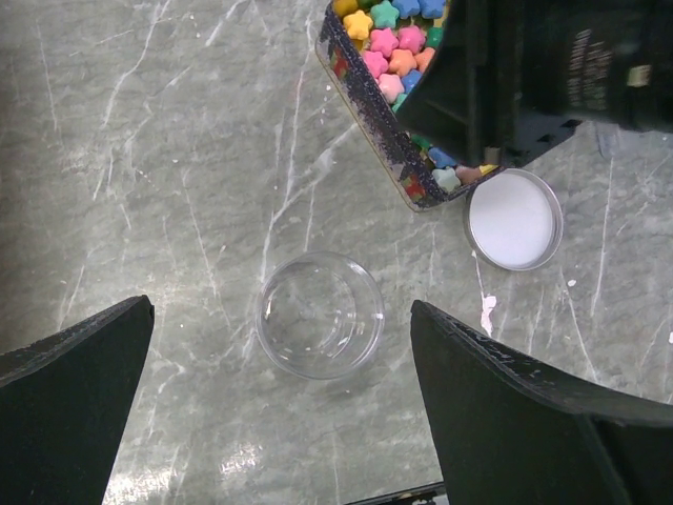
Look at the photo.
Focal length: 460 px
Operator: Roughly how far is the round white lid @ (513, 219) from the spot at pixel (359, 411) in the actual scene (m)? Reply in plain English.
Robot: Straight-line distance, the round white lid @ (513, 219) to the spot at pixel (359, 411): 0.204 metres.
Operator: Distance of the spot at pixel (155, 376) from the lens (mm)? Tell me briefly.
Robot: The depth of the spot at pixel (155, 376) is 315 millimetres.
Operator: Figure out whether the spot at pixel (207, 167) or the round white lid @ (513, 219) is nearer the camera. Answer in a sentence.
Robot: In the depth comparison of the round white lid @ (513, 219) and the spot at pixel (207, 167), the closer one is the spot at pixel (207, 167).
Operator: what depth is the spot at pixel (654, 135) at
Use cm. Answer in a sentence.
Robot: The spot at pixel (654, 135) appears at a camera distance of 44.3 centimetres.
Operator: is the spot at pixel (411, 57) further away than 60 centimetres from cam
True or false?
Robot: false
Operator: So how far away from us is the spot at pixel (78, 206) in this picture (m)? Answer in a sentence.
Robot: The estimated depth of the spot at pixel (78, 206) from the camera is 0.315 metres.
